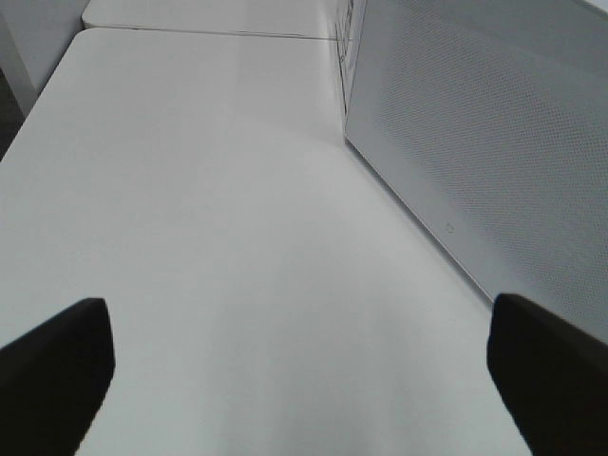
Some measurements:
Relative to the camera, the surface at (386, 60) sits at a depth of 0.44 m.
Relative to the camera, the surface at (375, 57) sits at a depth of 0.45 m.
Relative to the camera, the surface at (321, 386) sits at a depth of 0.36 m.
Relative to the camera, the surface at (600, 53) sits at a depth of 0.26 m.
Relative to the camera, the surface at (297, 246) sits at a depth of 0.45 m.
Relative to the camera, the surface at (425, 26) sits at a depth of 0.38 m.
